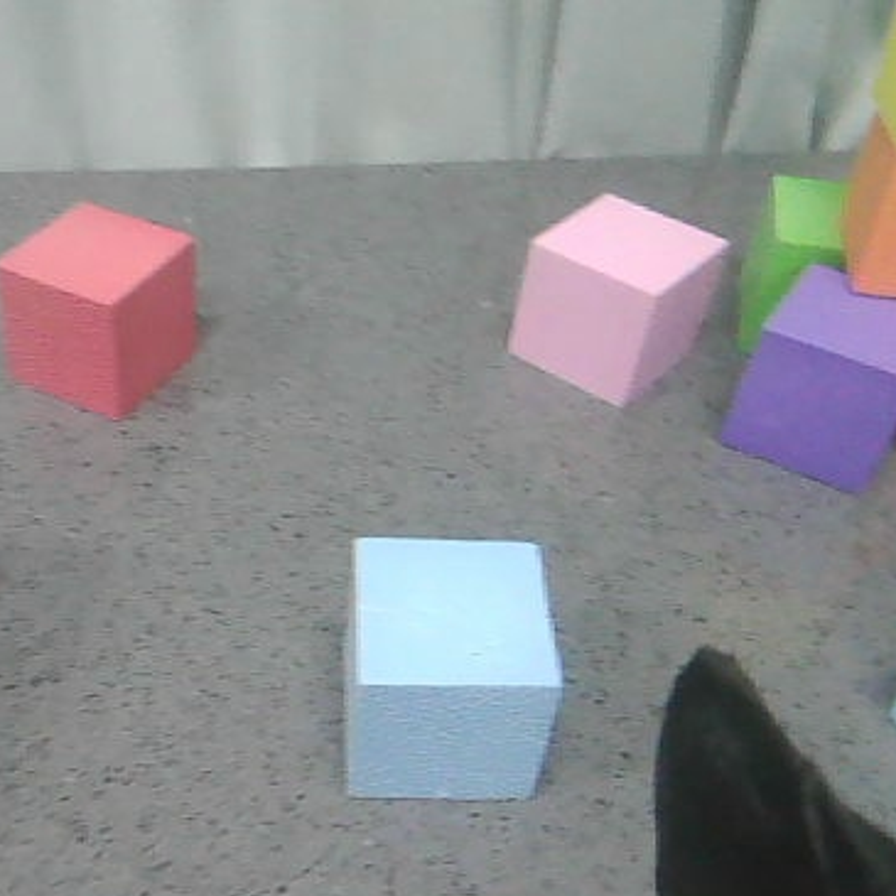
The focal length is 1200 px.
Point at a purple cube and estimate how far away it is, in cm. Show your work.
Pixel: (838, 369)
Edge pixels: (791, 470), (873, 297)
Size in the image = sqrt((873 - 791)**2 + (470 - 297)**2) = 191 px
True size ~ 7.5 cm
Distance = focal length * true size / size in the image = 1200 * 7.5 / 191 = 47.1 cm
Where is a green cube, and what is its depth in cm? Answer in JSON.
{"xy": [799, 222], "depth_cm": 53.5}
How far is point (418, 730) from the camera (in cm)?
36.3
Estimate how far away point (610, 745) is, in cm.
40.5
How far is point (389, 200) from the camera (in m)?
0.673
